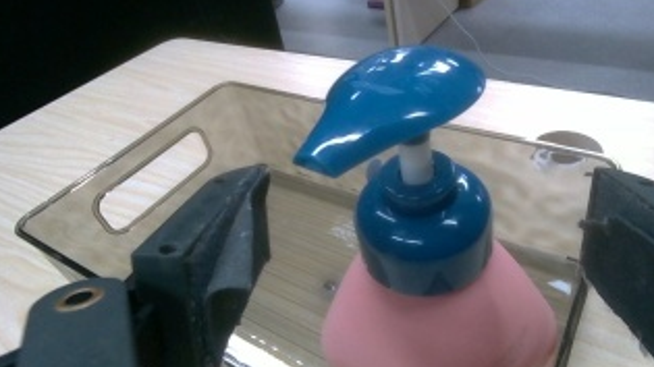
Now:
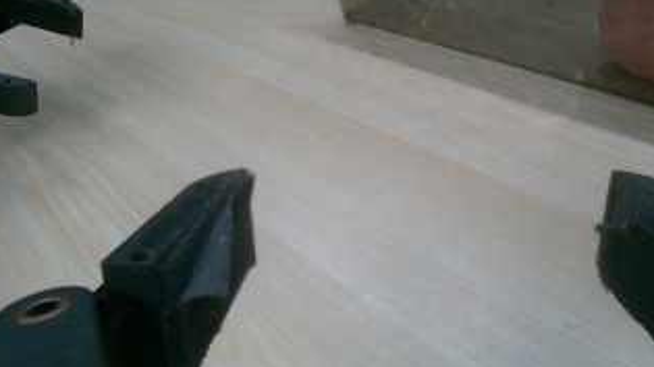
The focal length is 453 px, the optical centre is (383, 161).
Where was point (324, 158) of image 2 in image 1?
out of view
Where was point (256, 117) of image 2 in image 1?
out of view
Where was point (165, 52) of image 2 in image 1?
out of view
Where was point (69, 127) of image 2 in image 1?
out of view
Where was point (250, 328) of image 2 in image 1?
out of view
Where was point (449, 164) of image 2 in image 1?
out of view
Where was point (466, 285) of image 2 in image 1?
out of view
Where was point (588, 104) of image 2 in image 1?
out of view
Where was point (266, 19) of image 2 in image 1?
[13, 298]
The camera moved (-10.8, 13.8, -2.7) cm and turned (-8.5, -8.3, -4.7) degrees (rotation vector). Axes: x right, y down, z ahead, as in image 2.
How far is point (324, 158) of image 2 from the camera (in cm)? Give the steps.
In image 1: out of view, so can't triangulate
Depth by eye: about 24.0 cm
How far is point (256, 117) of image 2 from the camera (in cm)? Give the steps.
In image 1: out of view, so can't triangulate
Depth by eye: about 27.6 cm
